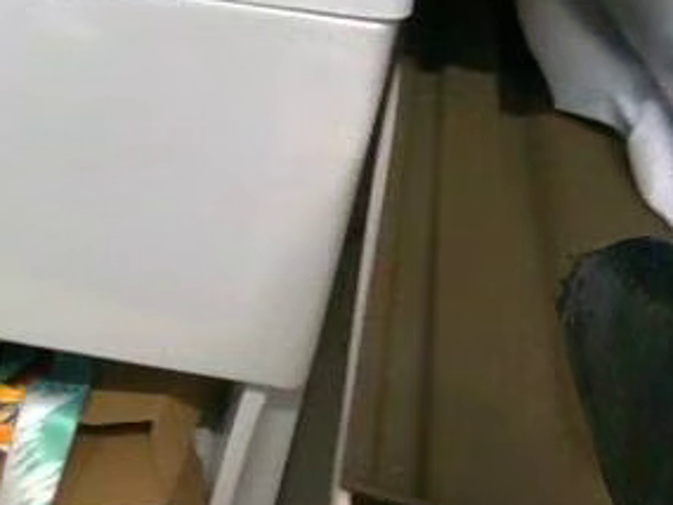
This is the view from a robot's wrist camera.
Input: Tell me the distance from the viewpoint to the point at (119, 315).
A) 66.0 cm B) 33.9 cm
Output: B
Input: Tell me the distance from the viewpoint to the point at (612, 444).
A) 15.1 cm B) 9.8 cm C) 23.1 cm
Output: B
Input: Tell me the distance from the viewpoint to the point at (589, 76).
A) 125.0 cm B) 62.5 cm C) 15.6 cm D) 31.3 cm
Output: D
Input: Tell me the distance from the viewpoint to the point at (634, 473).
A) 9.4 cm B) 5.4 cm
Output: A
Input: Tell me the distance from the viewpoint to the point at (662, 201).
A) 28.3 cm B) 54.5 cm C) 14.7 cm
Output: A
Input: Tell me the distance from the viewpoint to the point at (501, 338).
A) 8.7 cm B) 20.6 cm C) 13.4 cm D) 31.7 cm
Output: B
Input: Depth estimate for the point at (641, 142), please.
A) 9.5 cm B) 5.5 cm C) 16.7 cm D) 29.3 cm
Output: D
